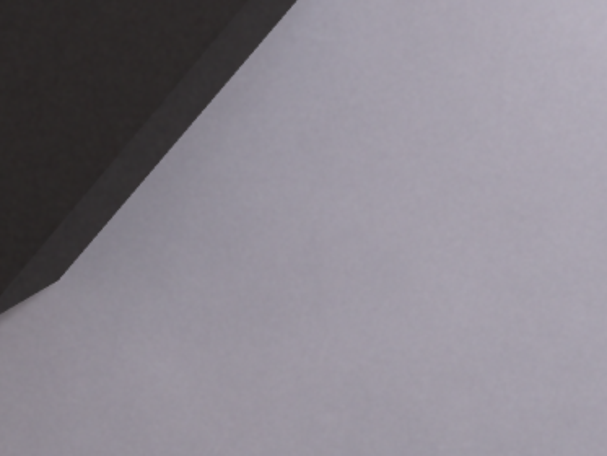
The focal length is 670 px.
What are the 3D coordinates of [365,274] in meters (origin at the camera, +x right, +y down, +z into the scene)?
(0.014, 0.011, 0.159)

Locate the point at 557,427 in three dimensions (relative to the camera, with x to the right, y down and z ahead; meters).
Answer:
(0.062, 0.049, 0.165)

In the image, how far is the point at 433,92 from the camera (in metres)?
0.155

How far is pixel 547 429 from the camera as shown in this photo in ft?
0.540

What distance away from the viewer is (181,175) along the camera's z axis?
0.155m

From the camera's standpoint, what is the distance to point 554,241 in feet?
0.522

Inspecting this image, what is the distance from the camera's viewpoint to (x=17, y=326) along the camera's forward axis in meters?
0.159

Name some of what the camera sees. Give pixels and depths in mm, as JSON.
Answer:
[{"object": "box", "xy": [7, 62], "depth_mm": 106}]

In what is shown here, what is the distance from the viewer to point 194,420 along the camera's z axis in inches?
6.39

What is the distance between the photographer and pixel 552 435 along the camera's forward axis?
0.165m

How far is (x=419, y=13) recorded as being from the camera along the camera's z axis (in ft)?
0.501
